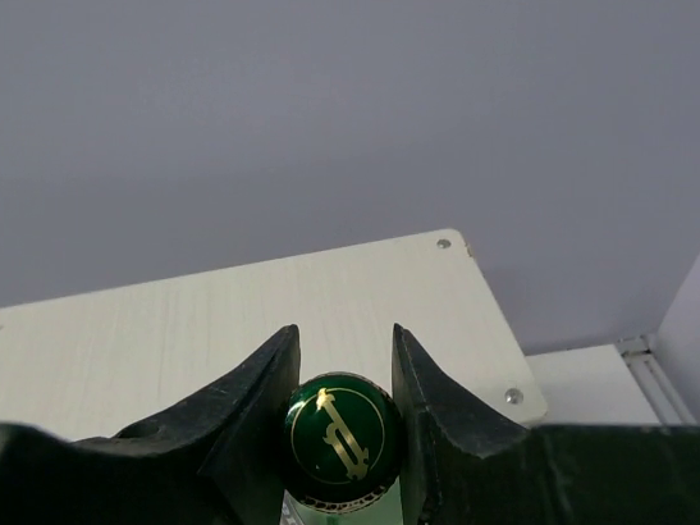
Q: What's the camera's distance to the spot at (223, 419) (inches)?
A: 3.1 inches
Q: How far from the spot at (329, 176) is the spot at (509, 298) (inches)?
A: 12.6 inches
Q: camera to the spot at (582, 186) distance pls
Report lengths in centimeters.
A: 56.1 centimeters
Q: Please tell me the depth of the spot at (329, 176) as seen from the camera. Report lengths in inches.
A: 20.2 inches
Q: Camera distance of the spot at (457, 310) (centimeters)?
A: 39.2 centimeters
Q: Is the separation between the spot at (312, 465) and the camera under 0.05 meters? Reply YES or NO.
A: NO
